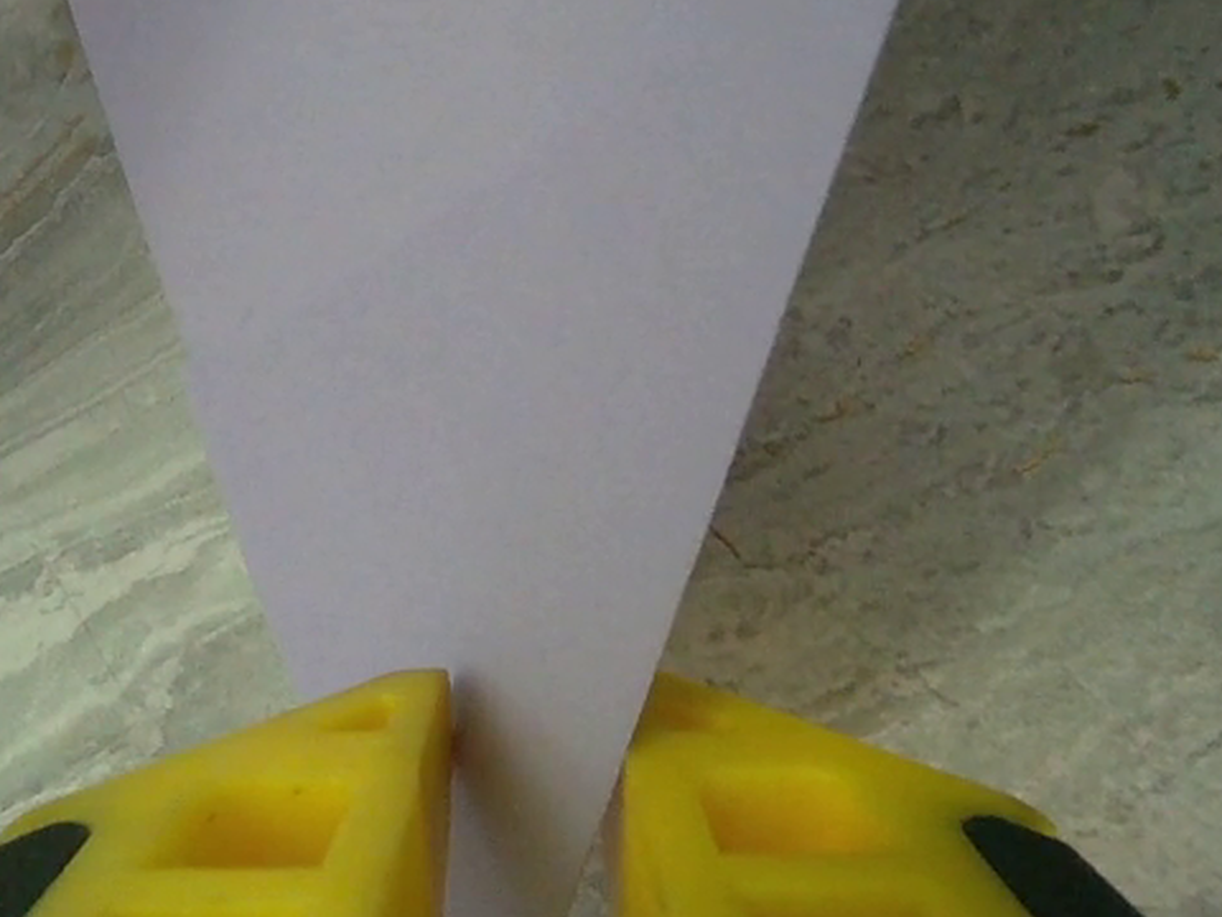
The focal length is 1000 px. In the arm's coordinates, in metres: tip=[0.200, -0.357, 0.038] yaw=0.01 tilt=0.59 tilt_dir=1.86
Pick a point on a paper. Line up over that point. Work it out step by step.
Paper: at (482, 34)
Going straight down, the gripper lands at: (517, 724)
Gap right in the picture ≈ -0.005 m
Gap up in the picture ≈ 0.073 m
Picture right, in the arm's axes = (cos(yaw), sin(yaw)) = (cos(0.01), sin(0.01)) = (1.000, 0.010)
Picture up, in the arm's axes = (-sin(yaw), cos(yaw)) = (-0.010, 1.000)
Move = gap right * picture right + gap up * picture up = -0.005 * (1.000, 0.010) + 0.073 * (-0.010, 1.000) = (-0.006, 0.073) m
Target = tip + move = (0.200, -0.357) + (-0.006, 0.073) = (0.194, -0.284) m
Length of the move = sqrt((-0.006)^2 + 0.073^2) = 0.073 m
Lined up before moving (within 0.02 m)? 0.073 >= 0.02, so no
